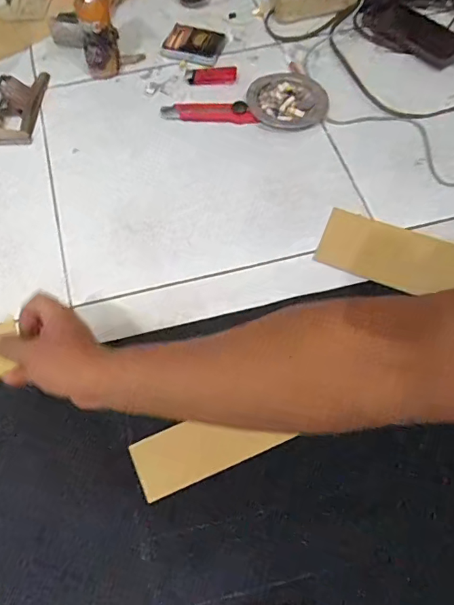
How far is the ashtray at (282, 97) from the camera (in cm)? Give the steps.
Edge pixels: (245, 102), (329, 102)
Real span parallel to the image plane ~ 12.5 cm
Apparent span = 329 - 245 = 84 px
Focal length ~ 480 px
Depth = focal length * real span / apparent span = 480 * 12.5 / 84 = 71.4 cm
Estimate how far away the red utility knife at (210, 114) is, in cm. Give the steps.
Edge pixels: (160, 112), (252, 113)
Real span parallel to the image plane ~ 13.6 cm
Apparent span = sqrt((252 - 160)**2 + (113 - 112)**2) = 92 px
Depth = focal length * real span / apparent span = 480 * 13.6 / 92 = 71.0 cm
